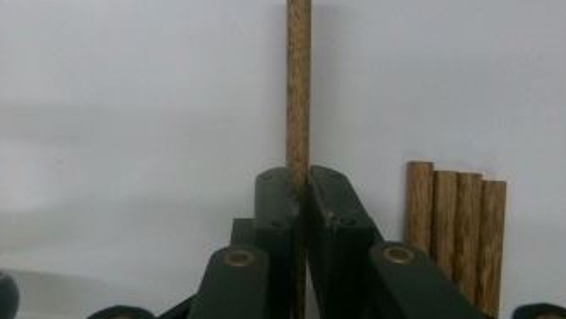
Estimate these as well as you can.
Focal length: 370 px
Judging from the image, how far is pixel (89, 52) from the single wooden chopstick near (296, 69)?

Approximately 7.9 centimeters.

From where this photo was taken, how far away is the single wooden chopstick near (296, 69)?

The single wooden chopstick near (296, 69) sits about 9.2 centimeters away.

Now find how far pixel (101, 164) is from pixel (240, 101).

The distance is about 5.2 centimeters.

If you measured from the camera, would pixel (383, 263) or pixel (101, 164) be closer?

Pixel (383, 263).

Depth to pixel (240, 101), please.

Somewhere near 12.3 centimeters.

